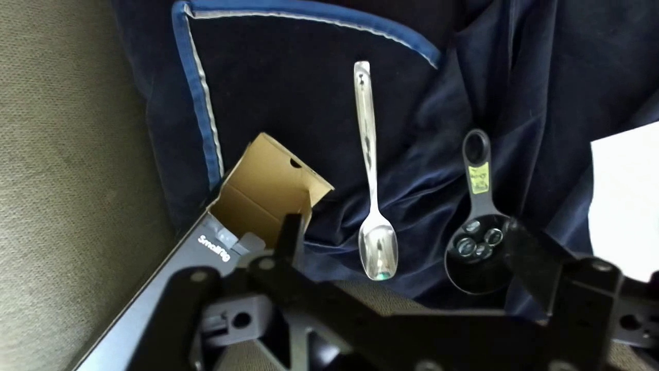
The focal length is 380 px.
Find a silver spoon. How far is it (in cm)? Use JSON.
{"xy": [372, 170], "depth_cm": 35.4}
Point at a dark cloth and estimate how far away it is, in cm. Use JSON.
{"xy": [298, 98], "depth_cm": 35.4}
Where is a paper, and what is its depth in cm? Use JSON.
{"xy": [623, 201], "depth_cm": 31.1}
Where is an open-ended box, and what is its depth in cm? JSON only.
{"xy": [262, 191], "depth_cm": 37.0}
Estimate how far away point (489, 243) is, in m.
0.36
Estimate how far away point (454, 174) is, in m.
0.36
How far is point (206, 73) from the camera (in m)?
0.36
